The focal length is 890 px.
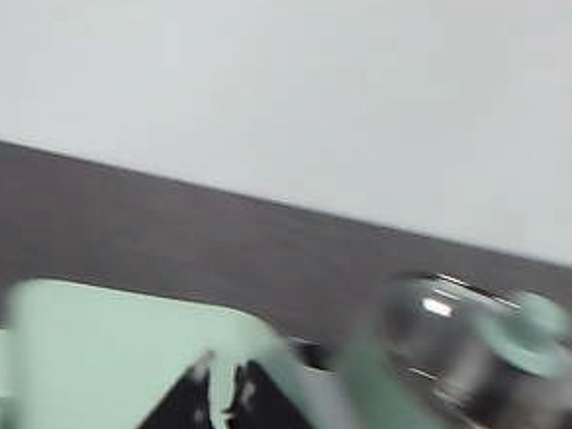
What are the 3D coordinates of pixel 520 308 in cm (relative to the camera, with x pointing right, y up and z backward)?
(12.5, -5.0, -49.2)

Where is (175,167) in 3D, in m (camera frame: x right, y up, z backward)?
(-0.107, 0.046, -0.853)

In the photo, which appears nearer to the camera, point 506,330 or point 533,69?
point 506,330

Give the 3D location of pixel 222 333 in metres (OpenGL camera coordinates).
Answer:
(-0.037, -0.069, -0.514)

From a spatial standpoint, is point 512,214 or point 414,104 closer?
point 414,104

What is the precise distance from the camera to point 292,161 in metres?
0.897

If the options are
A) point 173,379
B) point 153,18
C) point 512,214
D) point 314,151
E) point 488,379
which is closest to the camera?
point 173,379

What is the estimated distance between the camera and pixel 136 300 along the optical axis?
50.3cm

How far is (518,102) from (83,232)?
493mm

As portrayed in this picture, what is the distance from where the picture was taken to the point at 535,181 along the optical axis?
3.359ft

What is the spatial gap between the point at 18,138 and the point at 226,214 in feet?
0.664

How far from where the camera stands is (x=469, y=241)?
40.89 inches

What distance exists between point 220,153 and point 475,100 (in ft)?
0.896

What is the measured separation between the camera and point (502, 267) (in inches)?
39.91

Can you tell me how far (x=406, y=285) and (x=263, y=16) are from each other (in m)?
0.347

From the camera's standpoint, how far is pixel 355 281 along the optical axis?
2.741ft

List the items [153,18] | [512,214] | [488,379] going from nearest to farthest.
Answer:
1. [488,379]
2. [153,18]
3. [512,214]

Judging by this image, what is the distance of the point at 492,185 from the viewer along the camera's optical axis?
100.5 cm

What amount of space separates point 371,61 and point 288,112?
0.305 ft

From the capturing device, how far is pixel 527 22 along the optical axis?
0.895 m

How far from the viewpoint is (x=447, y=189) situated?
0.987m

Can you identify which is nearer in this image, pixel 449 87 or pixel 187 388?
pixel 187 388

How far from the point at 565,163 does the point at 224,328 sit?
62.5 cm
